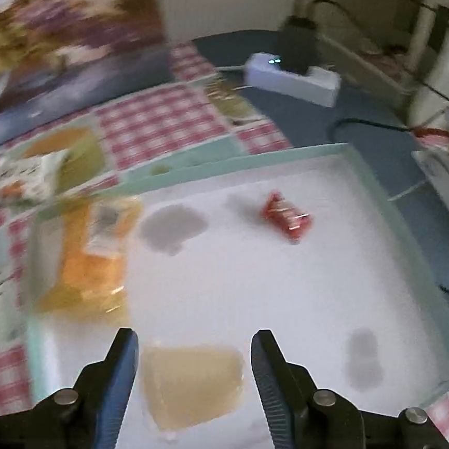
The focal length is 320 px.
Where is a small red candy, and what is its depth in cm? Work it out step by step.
Pixel: (285, 214)
Edges: (265, 202), (305, 232)
Apparent size = √((305 - 265)² + (232 - 202)²) = 50 px
Physical size ≈ 4.0 cm
Depth = focal length · physical size / apparent size = 320 · 4.0 / 50 = 25.6 cm
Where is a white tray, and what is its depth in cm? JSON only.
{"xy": [440, 318], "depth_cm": 18.4}
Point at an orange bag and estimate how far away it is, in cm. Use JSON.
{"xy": [92, 260], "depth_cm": 20.0}
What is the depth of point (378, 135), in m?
0.313
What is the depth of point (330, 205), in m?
0.262
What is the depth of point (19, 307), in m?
0.236
